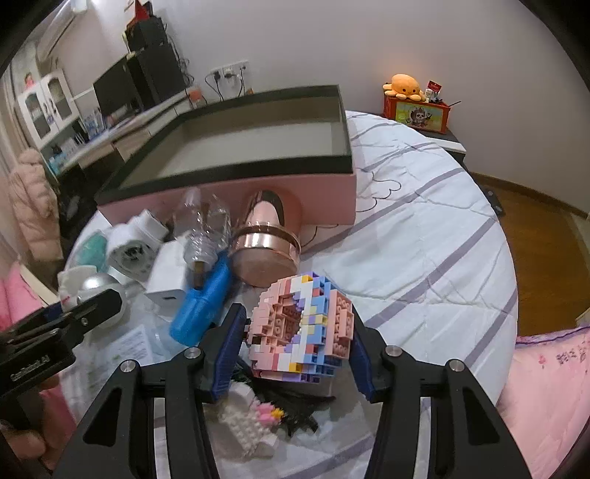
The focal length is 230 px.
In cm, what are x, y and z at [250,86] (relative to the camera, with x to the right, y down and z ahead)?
(-23.2, -96.7, 104.5)

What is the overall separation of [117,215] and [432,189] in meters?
0.334

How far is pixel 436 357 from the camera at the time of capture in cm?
9.9

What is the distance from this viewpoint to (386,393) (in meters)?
0.061

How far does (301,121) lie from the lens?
30.4cm

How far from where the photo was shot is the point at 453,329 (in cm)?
10.6

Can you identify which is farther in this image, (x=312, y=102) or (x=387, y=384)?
(x=312, y=102)

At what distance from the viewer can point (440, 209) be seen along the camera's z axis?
0.537 ft

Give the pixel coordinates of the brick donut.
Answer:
(301, 328)

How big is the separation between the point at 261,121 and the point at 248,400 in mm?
366

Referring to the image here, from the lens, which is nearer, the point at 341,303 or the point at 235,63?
the point at 341,303

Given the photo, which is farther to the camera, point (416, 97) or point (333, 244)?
point (416, 97)

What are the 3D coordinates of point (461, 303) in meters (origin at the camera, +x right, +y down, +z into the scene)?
(0.110, 0.033, 0.114)

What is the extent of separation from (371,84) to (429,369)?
133.3cm

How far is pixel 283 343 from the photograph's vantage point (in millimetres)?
99

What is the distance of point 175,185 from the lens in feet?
0.534

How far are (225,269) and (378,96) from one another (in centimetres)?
130.6

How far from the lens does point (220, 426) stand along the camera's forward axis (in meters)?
0.065
